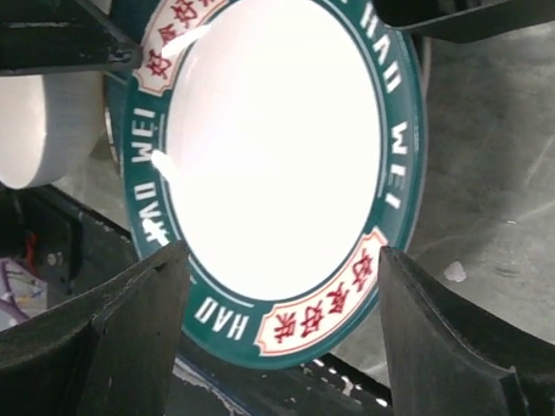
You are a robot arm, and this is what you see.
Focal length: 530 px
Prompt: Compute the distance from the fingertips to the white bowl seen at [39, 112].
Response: From the end effector fingertips to the white bowl seen at [39, 112] it is 25 centimeters.

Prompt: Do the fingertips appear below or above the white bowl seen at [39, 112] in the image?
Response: The fingertips appear below the white bowl seen at [39, 112] in the image.

